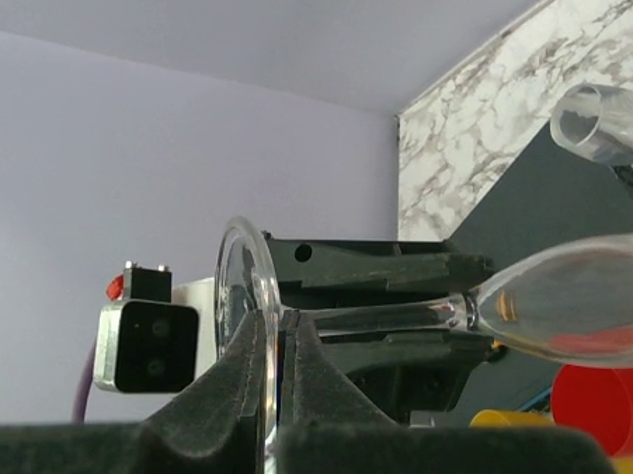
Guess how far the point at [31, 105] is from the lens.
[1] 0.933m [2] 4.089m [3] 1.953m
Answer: [1]
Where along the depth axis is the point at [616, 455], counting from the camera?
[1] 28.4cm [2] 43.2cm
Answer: [2]
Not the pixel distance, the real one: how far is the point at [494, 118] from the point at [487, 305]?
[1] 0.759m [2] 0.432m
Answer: [1]
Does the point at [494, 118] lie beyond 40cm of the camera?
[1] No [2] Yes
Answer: [2]
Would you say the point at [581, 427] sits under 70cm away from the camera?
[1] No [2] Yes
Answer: [2]
